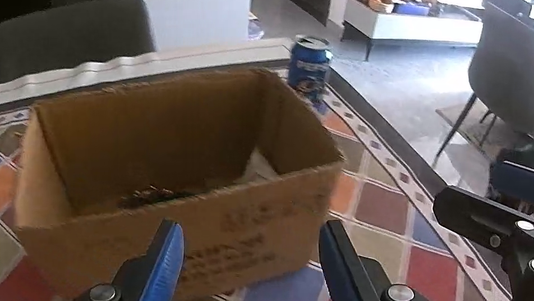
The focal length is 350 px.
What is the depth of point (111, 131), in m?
0.31
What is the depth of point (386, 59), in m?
2.45
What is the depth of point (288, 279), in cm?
32.0
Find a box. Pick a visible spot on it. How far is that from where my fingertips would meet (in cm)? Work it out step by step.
Where the fingertips would meet: at (249, 230), depth ≈ 13.1 cm
Box: at (184, 132), depth ≈ 34.4 cm
Ahead = object depth − fingertip depth = 34.4 − 13.1 = 21.3 cm
Right of the fingertips ≈ -6.6 cm
Down from the fingertips ≈ -4.3 cm
Distance = √(ahead² + right² + down²) = √(21.3² + (-6.6)² + (-4.3)²) = 22.7 cm
